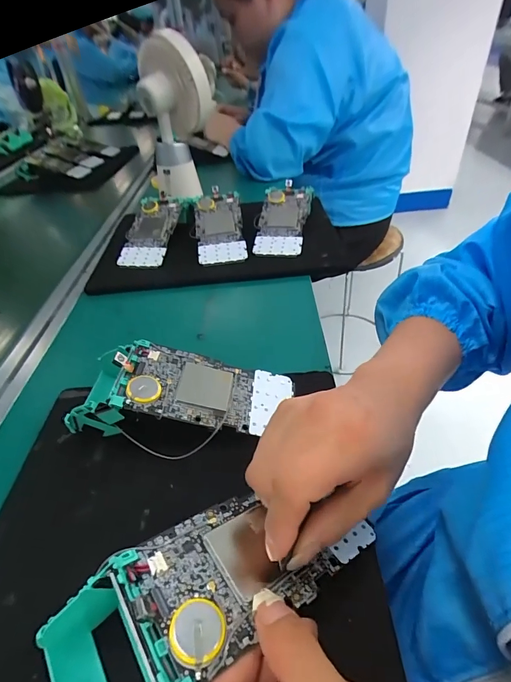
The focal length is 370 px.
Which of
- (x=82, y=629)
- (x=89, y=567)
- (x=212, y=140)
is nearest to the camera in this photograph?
(x=82, y=629)

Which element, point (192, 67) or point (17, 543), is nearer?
point (17, 543)

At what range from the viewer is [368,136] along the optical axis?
2.853 ft

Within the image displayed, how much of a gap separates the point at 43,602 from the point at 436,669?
249 millimetres

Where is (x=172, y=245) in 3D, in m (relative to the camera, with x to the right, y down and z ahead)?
(-0.118, -0.135, 0.521)

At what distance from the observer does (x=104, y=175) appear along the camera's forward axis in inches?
40.07

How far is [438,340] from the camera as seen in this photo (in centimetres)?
27.3

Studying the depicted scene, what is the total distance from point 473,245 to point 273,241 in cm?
26.8

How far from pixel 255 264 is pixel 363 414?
1.097ft

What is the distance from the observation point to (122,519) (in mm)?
242

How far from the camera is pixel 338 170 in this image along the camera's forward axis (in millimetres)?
916

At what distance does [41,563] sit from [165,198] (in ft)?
1.599

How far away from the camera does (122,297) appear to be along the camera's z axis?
0.464 metres

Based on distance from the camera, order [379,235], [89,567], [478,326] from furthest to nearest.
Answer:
1. [379,235]
2. [478,326]
3. [89,567]

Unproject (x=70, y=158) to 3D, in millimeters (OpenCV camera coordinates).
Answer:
(-495, -489, 979)

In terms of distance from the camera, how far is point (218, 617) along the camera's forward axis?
0.542 feet

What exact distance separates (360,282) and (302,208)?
1.054m

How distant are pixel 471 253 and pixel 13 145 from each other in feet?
5.113

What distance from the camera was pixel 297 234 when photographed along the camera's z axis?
1.686 ft

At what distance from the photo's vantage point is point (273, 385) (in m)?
0.311

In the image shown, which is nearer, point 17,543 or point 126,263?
point 17,543

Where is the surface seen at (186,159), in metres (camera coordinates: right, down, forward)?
(-0.128, -0.338, 0.682)

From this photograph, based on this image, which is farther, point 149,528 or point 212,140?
point 212,140
